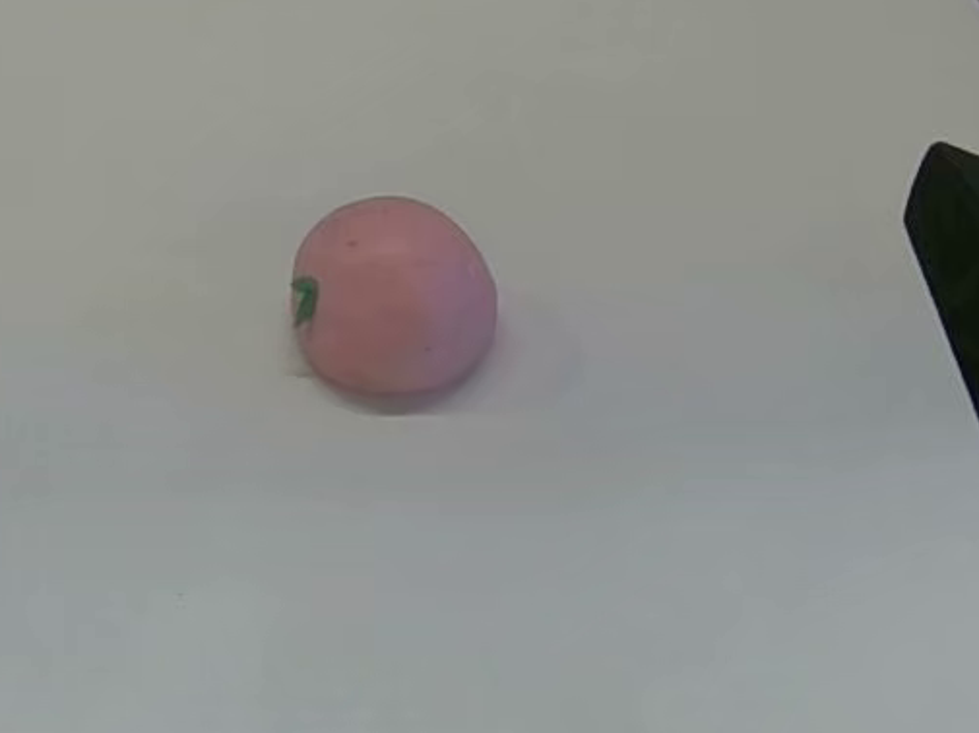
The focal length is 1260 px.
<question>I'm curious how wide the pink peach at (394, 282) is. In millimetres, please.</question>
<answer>57 millimetres</answer>
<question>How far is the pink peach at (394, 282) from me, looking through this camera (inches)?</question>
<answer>13.5 inches</answer>
